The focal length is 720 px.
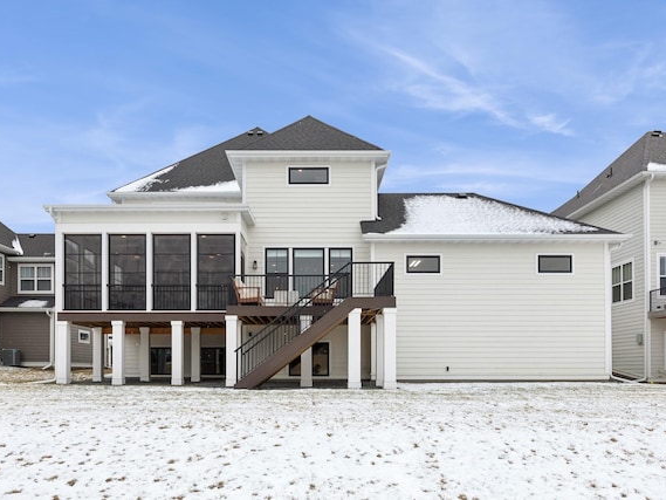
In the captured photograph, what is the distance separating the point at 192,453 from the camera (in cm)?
1031

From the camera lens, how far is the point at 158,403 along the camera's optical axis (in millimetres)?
14819

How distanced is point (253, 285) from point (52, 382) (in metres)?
6.75

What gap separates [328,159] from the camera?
23578 mm

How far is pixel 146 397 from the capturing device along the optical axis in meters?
16.2

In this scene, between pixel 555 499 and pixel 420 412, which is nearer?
pixel 555 499

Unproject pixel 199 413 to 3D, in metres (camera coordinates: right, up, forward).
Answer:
(-2.46, -3.02, 13.17)

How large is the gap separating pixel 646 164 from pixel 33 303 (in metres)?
26.3

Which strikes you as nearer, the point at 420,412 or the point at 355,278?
the point at 420,412

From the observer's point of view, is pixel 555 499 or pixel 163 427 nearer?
pixel 555 499

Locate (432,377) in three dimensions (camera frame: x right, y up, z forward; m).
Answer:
(3.09, -3.96, 22.23)

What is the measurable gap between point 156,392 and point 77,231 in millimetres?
6215

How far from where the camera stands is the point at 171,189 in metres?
26.0

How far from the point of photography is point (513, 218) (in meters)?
24.0

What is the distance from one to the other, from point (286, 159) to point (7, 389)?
35.3ft

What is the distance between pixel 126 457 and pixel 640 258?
20845mm

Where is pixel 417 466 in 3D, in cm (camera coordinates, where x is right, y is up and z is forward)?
(117, -300, 991)

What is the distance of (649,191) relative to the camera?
991 inches

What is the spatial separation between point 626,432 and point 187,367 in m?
16.0

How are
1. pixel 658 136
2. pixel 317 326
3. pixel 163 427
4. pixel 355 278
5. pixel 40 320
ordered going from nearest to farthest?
pixel 163 427
pixel 317 326
pixel 355 278
pixel 658 136
pixel 40 320

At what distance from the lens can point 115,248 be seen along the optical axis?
21109 mm

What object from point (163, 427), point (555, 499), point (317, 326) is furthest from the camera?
point (317, 326)

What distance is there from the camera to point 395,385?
1916cm
